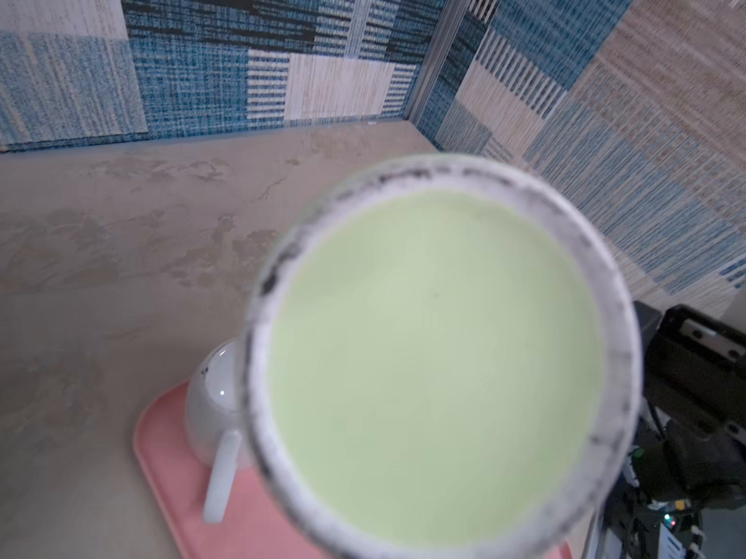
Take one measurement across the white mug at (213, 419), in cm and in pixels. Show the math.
Physical size ≈ 10.2 cm
Edge pixels: (206, 357), (225, 508)
Size in the image = √((225 − 206)² + (508 − 357)²) = 152 px
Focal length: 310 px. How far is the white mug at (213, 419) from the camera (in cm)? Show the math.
Depth = focal length × physical size ÷ size in the image = 310 × 10.2 ÷ 152 = 20.8 cm
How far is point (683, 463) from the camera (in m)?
0.359
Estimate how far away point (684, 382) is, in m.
0.214
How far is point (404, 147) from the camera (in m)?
0.704
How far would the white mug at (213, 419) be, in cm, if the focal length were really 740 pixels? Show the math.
Depth = focal length × physical size ÷ size in the image = 740 × 10.2 ÷ 152 = 49.7 cm
